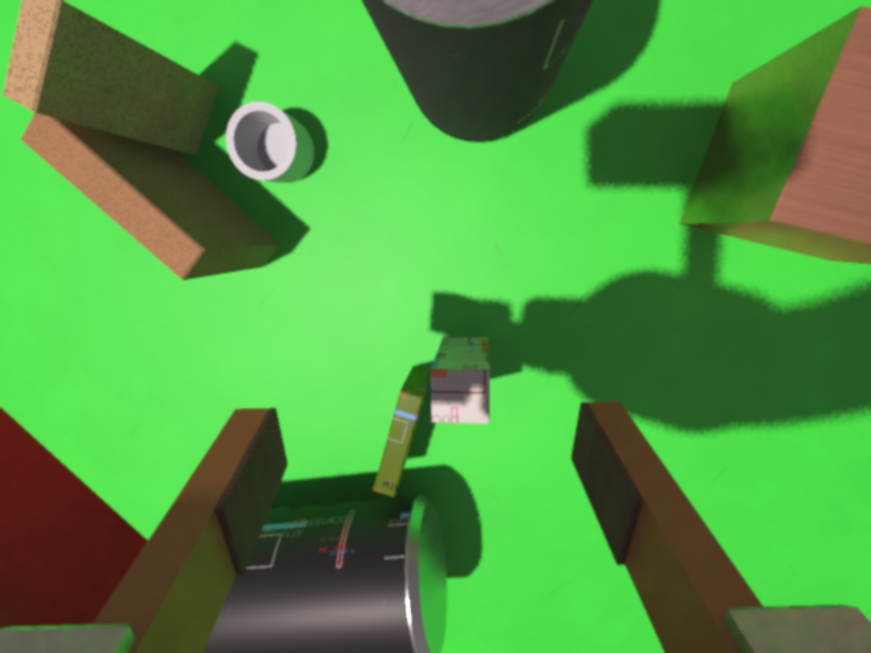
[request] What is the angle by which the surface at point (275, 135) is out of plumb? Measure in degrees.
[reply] around 90 deg
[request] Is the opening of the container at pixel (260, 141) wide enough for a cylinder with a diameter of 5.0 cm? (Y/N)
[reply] N
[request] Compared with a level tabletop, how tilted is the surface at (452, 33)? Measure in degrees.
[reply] around 90 deg
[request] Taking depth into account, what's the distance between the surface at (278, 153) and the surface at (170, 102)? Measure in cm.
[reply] around 4.6 cm
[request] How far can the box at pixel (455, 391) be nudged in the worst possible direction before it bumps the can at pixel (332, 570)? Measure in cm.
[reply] around 5.4 cm
